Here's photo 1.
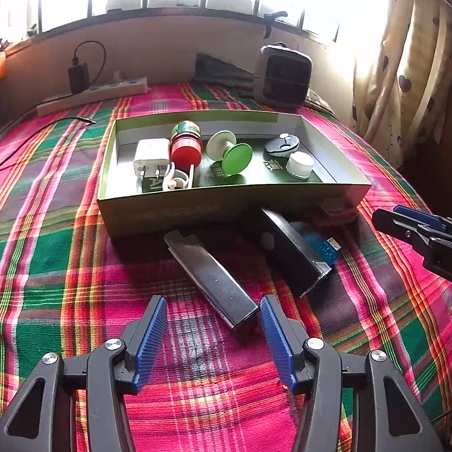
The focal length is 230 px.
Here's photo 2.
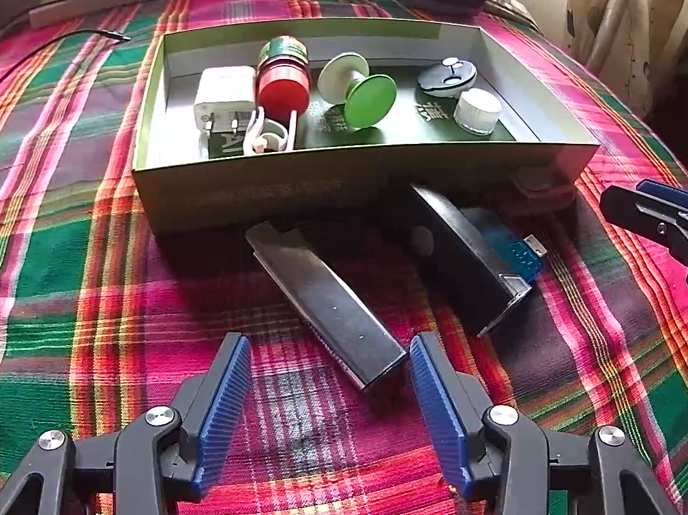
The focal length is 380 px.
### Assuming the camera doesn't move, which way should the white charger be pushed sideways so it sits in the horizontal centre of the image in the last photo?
right

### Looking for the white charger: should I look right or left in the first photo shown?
left

